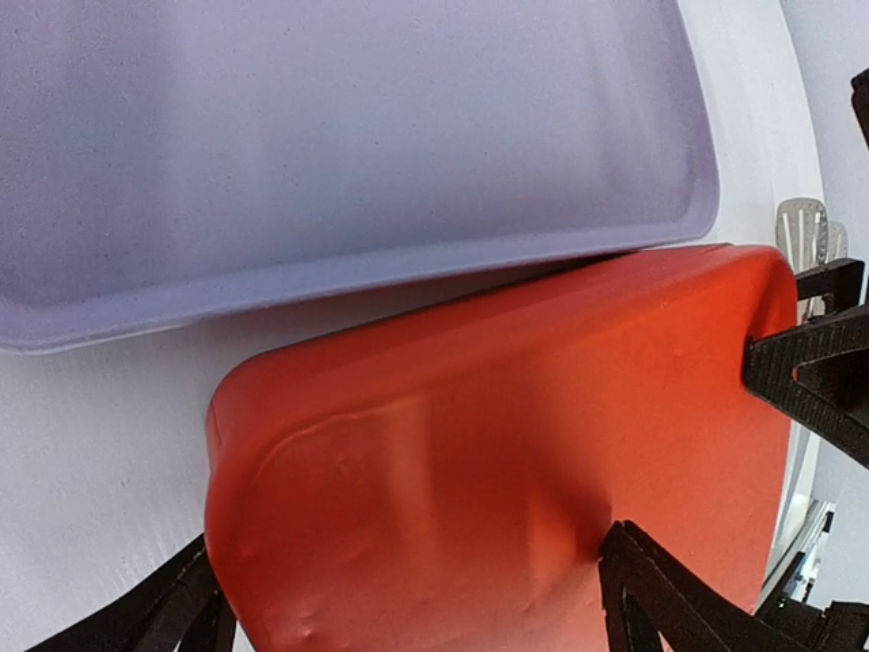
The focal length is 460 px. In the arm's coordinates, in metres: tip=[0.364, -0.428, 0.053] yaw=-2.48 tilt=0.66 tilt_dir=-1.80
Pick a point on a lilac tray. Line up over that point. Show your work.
Lilac tray: pixel (212, 156)
Going straight down, the gripper lands at: (420, 556)
Gap right in the image ≈ -0.038 m
Gap up in the image ≈ 0.093 m
Image right, in the arm's axes = (cos(yaw), sin(yaw)) = (cos(-2.48), sin(-2.48)) = (-0.789, -0.614)
Image up, in the arm's axes = (-sin(yaw), cos(yaw)) = (0.614, -0.789)
Move = gap right · image right + gap up · image up = -0.038 · (-0.789, -0.614) + 0.093 · (0.614, -0.789) = (0.087, -0.050) m
New position = tip + move = (0.364, -0.428) + (0.087, -0.050) = (0.451, -0.478) m
Distance to move = √(0.087² + (-0.050)²) = 0.100 m
Lined up to begin with (within 0.02 m)? 0.100 ≥ 0.02, so no
